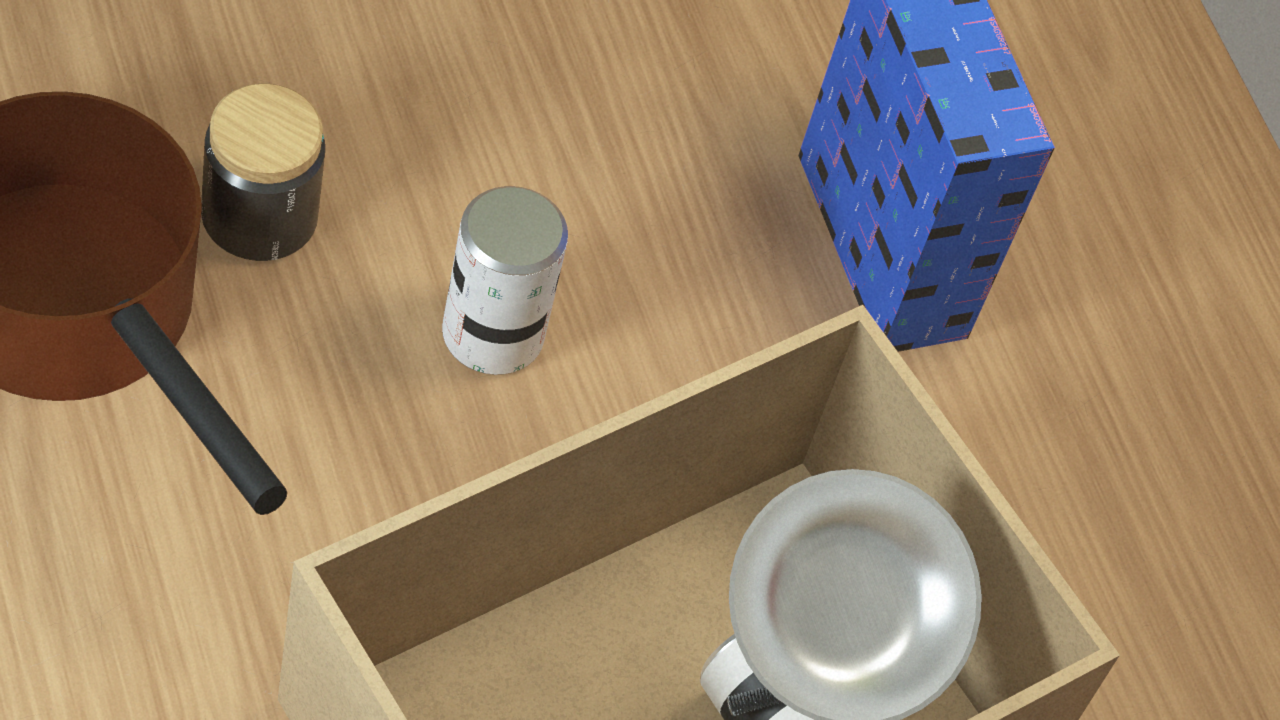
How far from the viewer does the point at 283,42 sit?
199.6 cm

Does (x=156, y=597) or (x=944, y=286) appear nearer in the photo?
(x=156, y=597)

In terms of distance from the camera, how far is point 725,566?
1.825 metres

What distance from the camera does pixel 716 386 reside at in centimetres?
169.8

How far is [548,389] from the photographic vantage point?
1.879 m

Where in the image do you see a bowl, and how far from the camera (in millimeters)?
(855, 597), 1685 millimeters

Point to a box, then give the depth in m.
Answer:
(923, 161), 1.804 m

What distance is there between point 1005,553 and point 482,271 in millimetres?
359

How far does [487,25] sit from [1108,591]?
57.6 centimetres

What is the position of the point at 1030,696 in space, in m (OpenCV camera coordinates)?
(0.214, 0.185, 1.617)

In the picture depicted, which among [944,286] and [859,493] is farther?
[944,286]

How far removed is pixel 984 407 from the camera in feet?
6.310

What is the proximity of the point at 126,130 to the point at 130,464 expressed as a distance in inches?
8.35

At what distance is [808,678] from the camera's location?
5.472ft

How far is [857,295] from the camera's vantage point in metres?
1.950

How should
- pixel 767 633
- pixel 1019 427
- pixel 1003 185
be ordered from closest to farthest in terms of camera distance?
1. pixel 767 633
2. pixel 1003 185
3. pixel 1019 427

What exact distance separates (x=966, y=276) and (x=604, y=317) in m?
0.236

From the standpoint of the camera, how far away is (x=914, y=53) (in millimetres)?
1795

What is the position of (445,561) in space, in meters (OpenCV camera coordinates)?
(-0.111, 0.115, 1.685)
